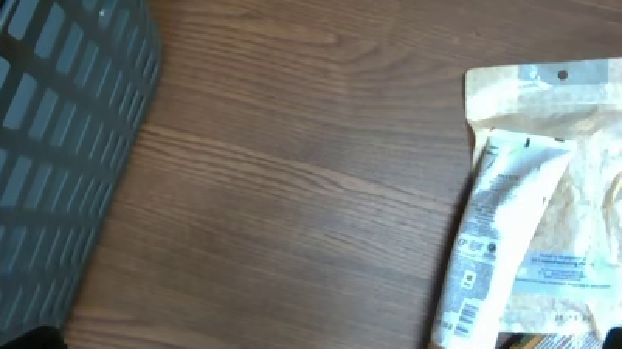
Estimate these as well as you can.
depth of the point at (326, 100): 45.4 centimetres
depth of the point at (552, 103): 41.9 centimetres
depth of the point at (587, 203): 38.7 centimetres
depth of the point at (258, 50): 46.1 centimetres
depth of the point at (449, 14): 46.6 centimetres
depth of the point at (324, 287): 42.9 centimetres
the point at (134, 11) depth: 33.5 centimetres
